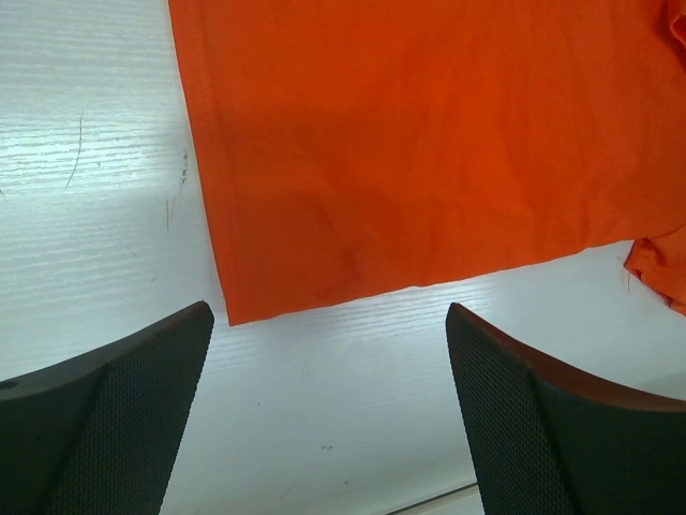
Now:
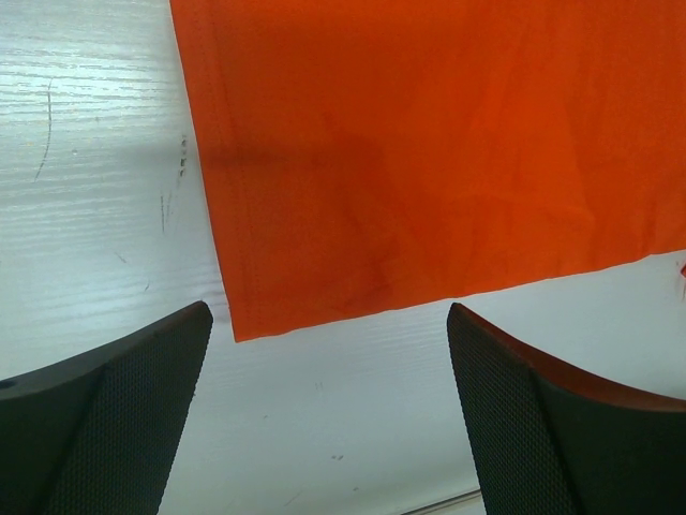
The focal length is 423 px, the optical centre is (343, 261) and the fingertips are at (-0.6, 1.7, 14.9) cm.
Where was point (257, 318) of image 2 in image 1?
[248, 303]
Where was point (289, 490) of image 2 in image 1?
[283, 483]
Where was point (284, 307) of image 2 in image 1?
[271, 293]
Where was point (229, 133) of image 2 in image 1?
[221, 137]
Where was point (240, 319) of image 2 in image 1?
[233, 304]
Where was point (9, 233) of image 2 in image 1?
[41, 232]
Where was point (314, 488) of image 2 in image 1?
[307, 481]
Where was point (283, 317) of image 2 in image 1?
[271, 303]
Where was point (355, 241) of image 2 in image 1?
[329, 237]
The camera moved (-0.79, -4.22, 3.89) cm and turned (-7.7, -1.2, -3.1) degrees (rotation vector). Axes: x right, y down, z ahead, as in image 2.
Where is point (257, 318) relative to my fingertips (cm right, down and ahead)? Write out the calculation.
Match in image 1: (248, 303)
Lens distortion: small
With the camera's turn undone = (248, 303) rotated by (7.7, 1.2, 3.1) degrees = (257, 241)
Shift in y = 241 - 318 = -77 px
Pixels from centre = 241 - 261 = -20 px
Depth = (focal length × move down - pixels from centre × move ahead) / shift = (423 × (-4.22) - (-20) × 3.89) / (-77) = (-1785.06 - (-77.8)) / (-77) = -1707.26 / (-77) = 22.2 cm
Right of the camera = (x - centre x) × depth / focal length = (257 - 343) × 22.2 / 423 = -4.5 cm
Down from the camera = (y - centre y) × depth / focal length = (318 - 261) × 22.2 / 423 = 3.0 cm
From the fingertips = (right, down, depth) - fingertips = (-4.5, 3.0, 22.2) - (-0.6, 1.7, 14.9) = (-3.9, 1.3, 7.3) cm
Between the fingers? no
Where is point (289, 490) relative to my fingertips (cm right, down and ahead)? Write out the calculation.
Match in image 1: (283, 483)
Lens distortion: small
With the camera's turn undone = (283, 483) rotated by (7.7, 1.2, 3.1) degrees = (285, 411)
Shift in y = 411 - 490 = -79 px
Pixels from centre = 411 - 261 = 150 px
Depth = (focal length × move down - pixels from centre × move ahead) / shift = (423 × (-4.22) - 150 × 3.89) / (-79) = (-1785.06 - 583.5) / (-79) = -2368.56 / (-79) = 30.0 cm
Right of the camera ≈ -3.8 cm
Down from the camera ≈ 16.4 cm
From the fingertips = (right, down, depth) - fingertips = (-3.8, 16.4, 30.0) - (-0.6, 1.7, 14.9) = (-3.2, 14.7, 15.1) cm
Between the fingers? no
